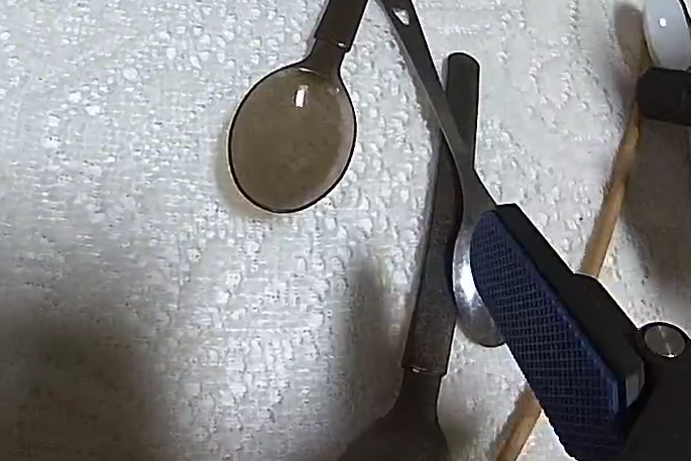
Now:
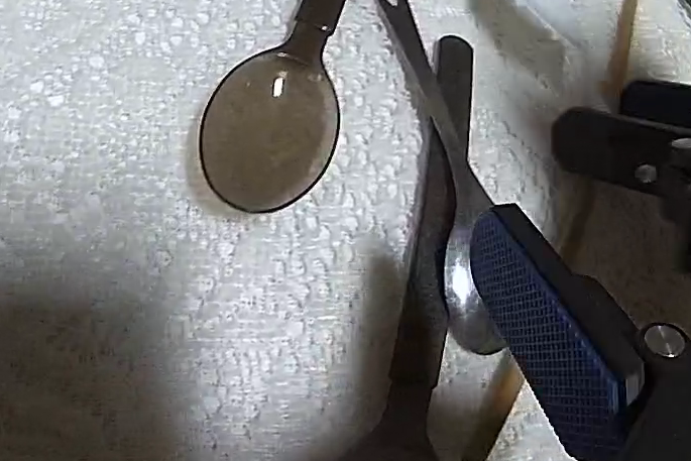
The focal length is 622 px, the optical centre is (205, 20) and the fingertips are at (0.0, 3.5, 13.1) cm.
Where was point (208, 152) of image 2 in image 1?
[236, 158]
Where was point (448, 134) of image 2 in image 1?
[455, 143]
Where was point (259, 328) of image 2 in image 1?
[282, 319]
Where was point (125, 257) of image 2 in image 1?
[158, 254]
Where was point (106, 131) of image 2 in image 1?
[140, 138]
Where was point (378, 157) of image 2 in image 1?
[391, 165]
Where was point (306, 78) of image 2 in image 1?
[325, 90]
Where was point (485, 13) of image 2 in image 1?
[491, 32]
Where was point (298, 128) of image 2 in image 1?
[317, 137]
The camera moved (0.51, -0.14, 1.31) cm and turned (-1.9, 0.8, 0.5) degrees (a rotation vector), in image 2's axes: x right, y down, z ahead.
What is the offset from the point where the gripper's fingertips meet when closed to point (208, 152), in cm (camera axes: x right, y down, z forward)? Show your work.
In image 1: (236, 158)
Lens distortion: small
Without the rotation = (236, 158) rotated by (1.9, -0.8, -0.5) degrees = (228, 136)
Shift in x = 228 - 208 = 20 px
Pixels from centre = 228 - 205 = 23 px
Depth = (focal length * move right - pixels from centre * move ahead) / shift = (622 * 0.51 - 23 * 1.31) / 20 = (317.22 - 30.13) / 20 = 287.09 / 20 = 14.4 cm
Right of the camera = (x - centre x) * depth / focal length = (208 - 205) * 14.4 / 622 = 0.1 cm
Down from the camera = (y - centre y) * depth / focal length = (152 - 20) * 14.4 / 622 = 3.1 cm
Offset = (right, down, depth) - fingertips = (0.1, 3.1, 14.4) - (0.0, 3.5, 13.1) = (0.1, -0.4, 1.3) cm
Between the fingers? maybe
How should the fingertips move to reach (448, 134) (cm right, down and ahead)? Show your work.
In image 1: (455, 143)
Lens distortion: too large to triangulate
Depth by eye ~ 16.0 cm
Right of the camera ~ 6.7 cm
Down from the camera ~ 3.1 cm
Offset = (right, down, depth) - fingertips = (6.7, 3.1, 16.0) - (0.0, 3.5, 13.1) = (6.7, -0.4, 2.9) cm
Between the fingers? no
